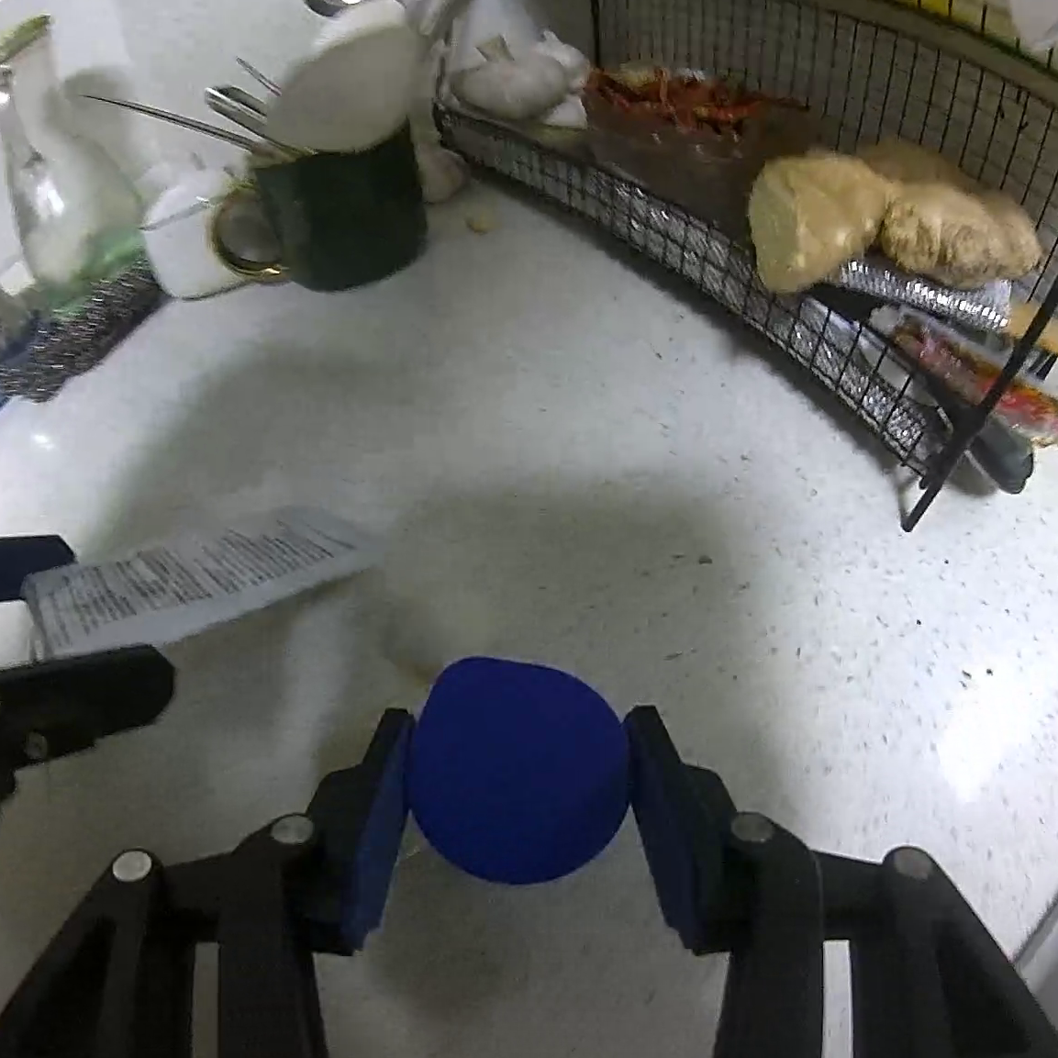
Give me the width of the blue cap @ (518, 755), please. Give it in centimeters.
4.1 cm.
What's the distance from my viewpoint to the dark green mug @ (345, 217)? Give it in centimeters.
22.7 cm.
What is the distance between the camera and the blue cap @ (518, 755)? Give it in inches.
4.0 in.
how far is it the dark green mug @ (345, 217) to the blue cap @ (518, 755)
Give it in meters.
0.263 m.
